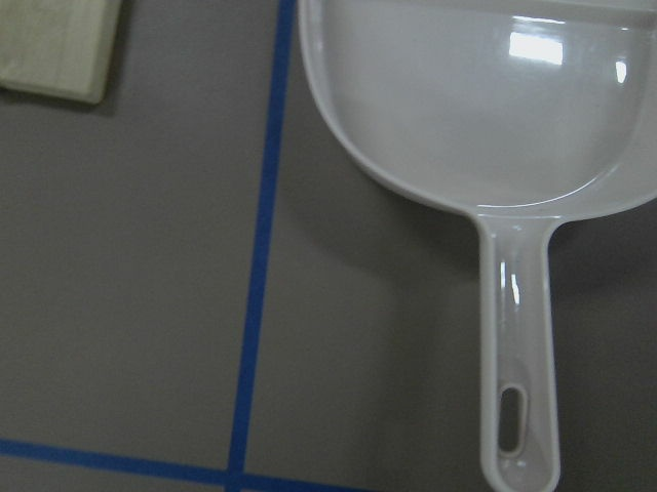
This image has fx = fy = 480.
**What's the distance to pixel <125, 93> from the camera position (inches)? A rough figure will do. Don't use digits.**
Twelve inches.

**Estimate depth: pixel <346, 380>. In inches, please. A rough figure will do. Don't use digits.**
Twelve inches.

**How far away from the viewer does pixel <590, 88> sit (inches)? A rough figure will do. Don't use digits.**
Twelve inches.

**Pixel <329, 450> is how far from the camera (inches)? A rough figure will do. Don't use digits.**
Twelve inches.

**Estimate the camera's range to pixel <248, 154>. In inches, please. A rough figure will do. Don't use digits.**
Twelve inches.

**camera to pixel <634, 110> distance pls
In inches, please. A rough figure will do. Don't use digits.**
Twelve inches.

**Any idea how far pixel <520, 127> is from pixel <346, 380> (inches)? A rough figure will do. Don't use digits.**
Eight inches.

